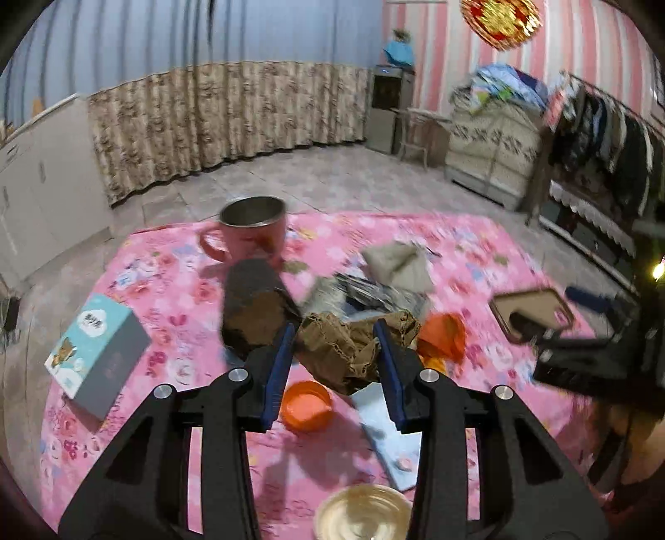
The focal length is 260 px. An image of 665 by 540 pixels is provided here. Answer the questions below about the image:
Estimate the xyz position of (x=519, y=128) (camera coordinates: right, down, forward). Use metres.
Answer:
(1.398, -1.023, 1.341)

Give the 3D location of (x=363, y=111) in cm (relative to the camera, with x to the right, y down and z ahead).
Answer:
(34.9, -175.7, 257.8)

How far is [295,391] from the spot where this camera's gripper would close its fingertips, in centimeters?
8.4

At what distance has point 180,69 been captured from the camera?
123.8 cm

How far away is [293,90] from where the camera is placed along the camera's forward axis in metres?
2.019

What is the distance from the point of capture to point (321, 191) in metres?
1.644

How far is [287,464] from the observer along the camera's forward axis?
0.449 ft

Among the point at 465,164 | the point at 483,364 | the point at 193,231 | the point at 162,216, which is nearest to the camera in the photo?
the point at 483,364

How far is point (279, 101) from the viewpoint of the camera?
2.009 metres

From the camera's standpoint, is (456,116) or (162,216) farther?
(456,116)

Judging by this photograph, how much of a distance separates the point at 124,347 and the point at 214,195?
1.619 metres

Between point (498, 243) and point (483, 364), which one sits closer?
point (483, 364)

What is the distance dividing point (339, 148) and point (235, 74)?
1373 mm

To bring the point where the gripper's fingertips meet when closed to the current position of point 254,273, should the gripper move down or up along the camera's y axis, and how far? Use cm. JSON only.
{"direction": "up", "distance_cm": 2.7}

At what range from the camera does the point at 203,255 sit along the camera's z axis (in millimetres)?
311

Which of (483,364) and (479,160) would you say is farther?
(479,160)

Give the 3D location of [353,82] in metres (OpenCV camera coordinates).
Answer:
(0.230, -1.972, 2.281)

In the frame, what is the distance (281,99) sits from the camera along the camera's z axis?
2.015m

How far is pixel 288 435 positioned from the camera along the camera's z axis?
6.12 inches

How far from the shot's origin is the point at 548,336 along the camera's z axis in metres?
0.124

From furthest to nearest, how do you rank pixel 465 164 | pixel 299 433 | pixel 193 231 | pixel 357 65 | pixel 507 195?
pixel 357 65 > pixel 465 164 > pixel 507 195 > pixel 193 231 > pixel 299 433

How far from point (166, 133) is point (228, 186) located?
742 millimetres

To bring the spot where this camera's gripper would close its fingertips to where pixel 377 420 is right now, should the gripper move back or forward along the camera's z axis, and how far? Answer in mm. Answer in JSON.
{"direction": "forward", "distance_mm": 37}

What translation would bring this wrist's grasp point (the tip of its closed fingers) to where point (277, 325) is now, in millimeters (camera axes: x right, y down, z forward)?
(-43, 13, 67)

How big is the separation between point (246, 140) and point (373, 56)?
176.1cm

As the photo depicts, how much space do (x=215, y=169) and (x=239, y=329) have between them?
2.203 metres

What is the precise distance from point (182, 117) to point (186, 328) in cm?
204.6
